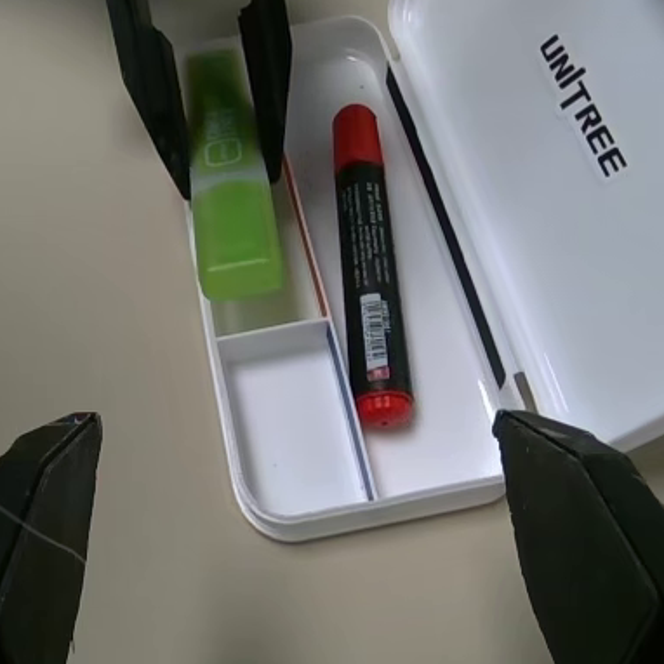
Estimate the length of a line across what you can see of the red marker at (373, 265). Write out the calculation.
Actual size ~ 1.7 cm
Endpoints: (343, 269), (395, 263)
Size in the image = sqrt((395 - 343)**2 + (269 - 263)**2) = 52 px
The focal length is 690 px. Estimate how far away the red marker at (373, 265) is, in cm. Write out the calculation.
Distance = focal length * actual size / size in the image = 690 * 1.7 / 52 = 22.6 cm
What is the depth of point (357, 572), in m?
0.194
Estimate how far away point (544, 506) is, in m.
0.103
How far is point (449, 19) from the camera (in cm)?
24.2
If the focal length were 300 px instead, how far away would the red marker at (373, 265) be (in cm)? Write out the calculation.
Distance = focal length * actual size / size in the image = 300 * 1.7 / 52 = 9.8 cm
